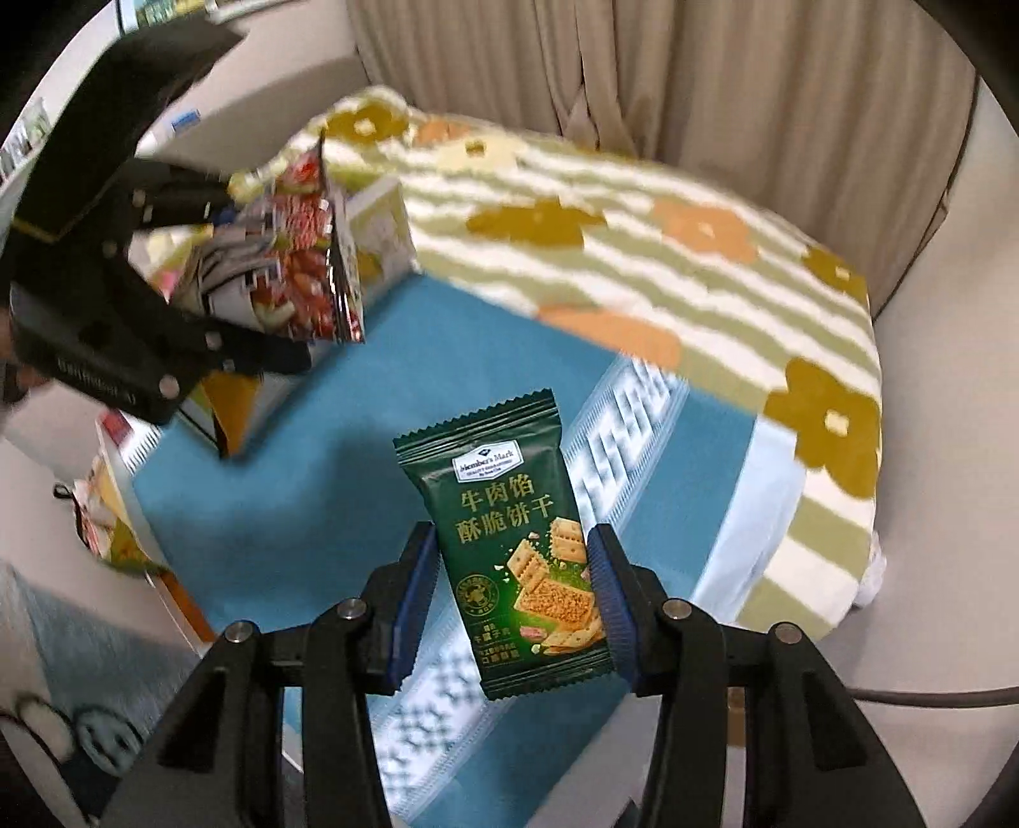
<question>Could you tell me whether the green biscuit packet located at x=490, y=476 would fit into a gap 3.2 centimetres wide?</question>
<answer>No.</answer>
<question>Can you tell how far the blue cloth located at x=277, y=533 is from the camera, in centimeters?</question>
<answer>Roughly 25.5 centimetres from the viewpoint.</answer>
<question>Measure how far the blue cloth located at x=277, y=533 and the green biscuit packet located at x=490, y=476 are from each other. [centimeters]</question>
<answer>Roughly 22.8 centimetres in a straight line.</answer>
